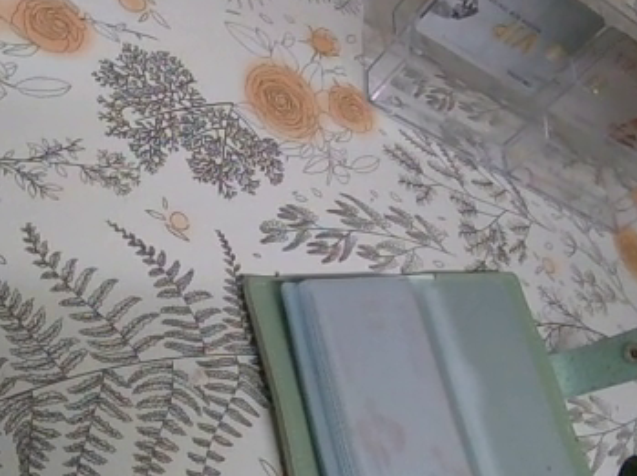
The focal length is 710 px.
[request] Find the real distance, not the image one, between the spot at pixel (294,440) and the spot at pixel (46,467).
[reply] 0.082 m
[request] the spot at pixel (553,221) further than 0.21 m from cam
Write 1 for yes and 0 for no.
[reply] 1
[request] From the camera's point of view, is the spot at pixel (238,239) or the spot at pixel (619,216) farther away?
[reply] the spot at pixel (619,216)
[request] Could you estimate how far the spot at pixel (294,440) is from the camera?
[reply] 0.239 m
